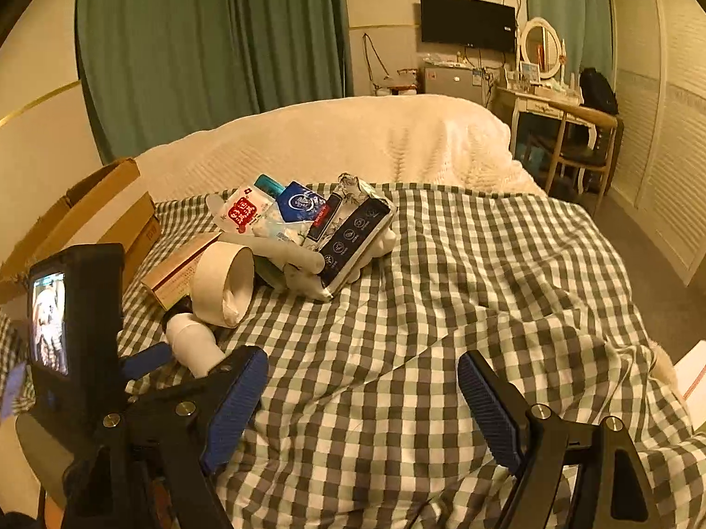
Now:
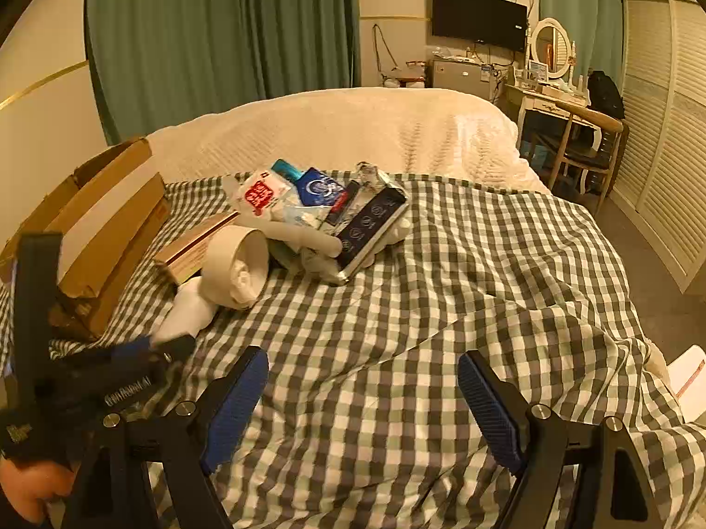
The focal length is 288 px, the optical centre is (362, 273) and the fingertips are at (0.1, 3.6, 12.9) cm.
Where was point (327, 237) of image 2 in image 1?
[310, 252]
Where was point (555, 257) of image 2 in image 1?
[551, 262]
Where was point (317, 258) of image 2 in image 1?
[300, 275]
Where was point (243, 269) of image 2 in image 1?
[228, 288]
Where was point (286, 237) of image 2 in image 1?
[271, 253]
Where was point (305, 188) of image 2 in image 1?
[287, 203]
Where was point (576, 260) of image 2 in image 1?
[573, 264]
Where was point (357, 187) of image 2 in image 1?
[339, 199]
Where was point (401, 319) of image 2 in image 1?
[388, 335]
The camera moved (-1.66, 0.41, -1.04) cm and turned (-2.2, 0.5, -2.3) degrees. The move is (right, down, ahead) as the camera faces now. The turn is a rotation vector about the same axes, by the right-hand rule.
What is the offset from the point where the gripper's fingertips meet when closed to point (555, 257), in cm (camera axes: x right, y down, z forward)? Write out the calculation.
Match in image 1: (551, 262)
Lens distortion: too large to triangulate
Depth ≈ 24.4 cm
Right of the camera ≈ 19.6 cm
Down from the camera ≈ -1.6 cm
Offset = (right, down, depth) - fingertips = (19.6, -1.6, 24.4) - (0.1, 3.6, 12.9) = (19.5, -5.2, 11.5) cm
Between the fingers? no
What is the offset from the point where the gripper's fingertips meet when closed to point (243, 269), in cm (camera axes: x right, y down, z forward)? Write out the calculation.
Match in image 1: (228, 288)
Lens distortion: too large to triangulate
Depth ≈ 24.3 cm
Right of the camera ≈ -10.8 cm
Down from the camera ≈ -0.3 cm
Offset = (right, down, depth) - fingertips = (-10.8, -0.3, 24.3) - (0.1, 3.6, 12.9) = (-10.9, -3.9, 11.4) cm
Between the fingers? no
